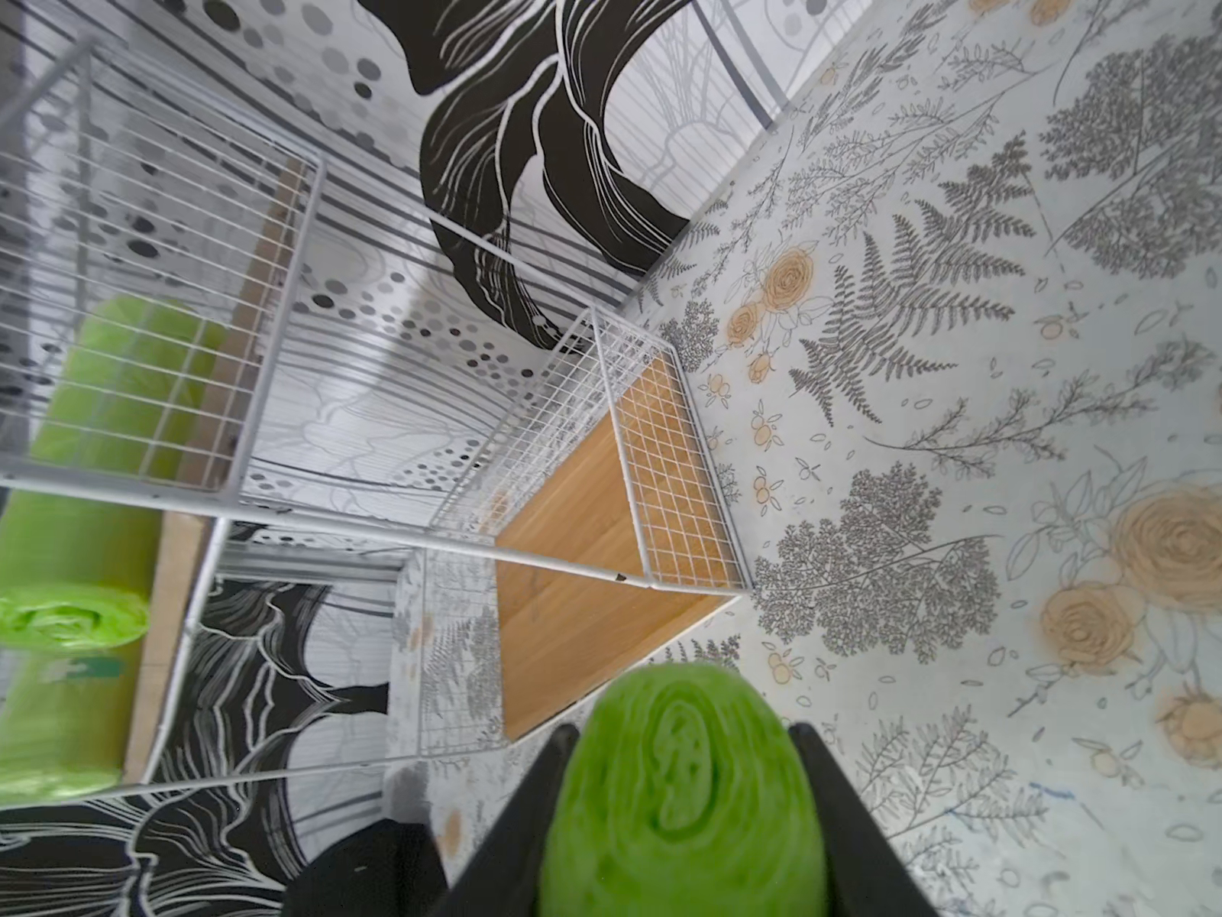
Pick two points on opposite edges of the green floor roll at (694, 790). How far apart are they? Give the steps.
Actual span ≈ 3.7 cm
Opposite edges: (560, 790), (810, 790)
Apparent span = 810 - 560 = 250 px
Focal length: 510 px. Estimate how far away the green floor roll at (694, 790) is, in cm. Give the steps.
Depth = focal length × actual span / apparent span = 510 × 3.7 / 250 = 7.5 cm
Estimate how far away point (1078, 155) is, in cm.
22.6
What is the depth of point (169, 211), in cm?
37.8
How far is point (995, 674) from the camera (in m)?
0.210
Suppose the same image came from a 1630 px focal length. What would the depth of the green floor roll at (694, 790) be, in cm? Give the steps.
Depth = focal length × actual span / apparent span = 1630 × 3.7 / 250 = 24.1 cm
